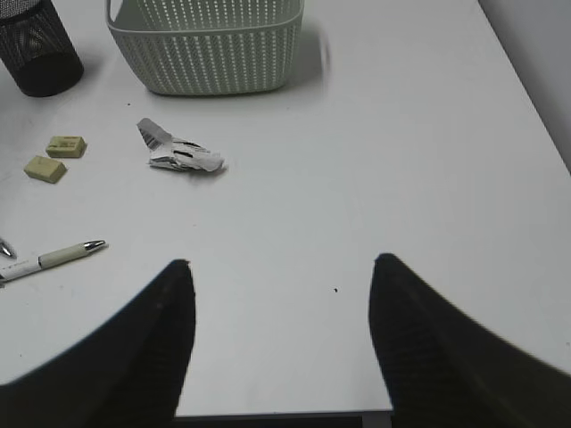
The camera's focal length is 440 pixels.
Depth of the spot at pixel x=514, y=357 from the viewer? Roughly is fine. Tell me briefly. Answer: About 7 cm.
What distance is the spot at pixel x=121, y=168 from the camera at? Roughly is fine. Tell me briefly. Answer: Roughly 45 cm from the viewpoint.
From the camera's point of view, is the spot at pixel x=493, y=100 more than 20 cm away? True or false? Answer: true
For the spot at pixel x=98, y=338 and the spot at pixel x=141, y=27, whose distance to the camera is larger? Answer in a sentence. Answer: The spot at pixel x=141, y=27 is deeper.
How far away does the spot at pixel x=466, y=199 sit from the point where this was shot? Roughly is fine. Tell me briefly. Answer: Roughly 41 cm from the viewpoint.
